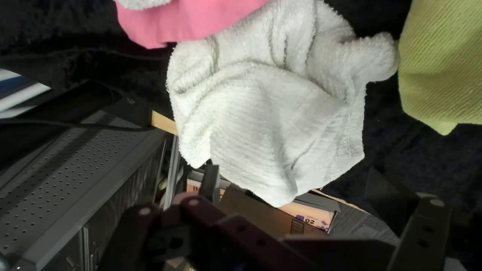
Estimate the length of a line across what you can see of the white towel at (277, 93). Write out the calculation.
Real span ~ 18.0 cm
Endpoints: (177, 45), (361, 134)
Apparent span = sqrt((361 - 177)**2 + (134 - 45)**2) = 204 px
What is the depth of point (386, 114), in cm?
23.6
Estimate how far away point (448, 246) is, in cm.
9.0
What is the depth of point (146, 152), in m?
1.091
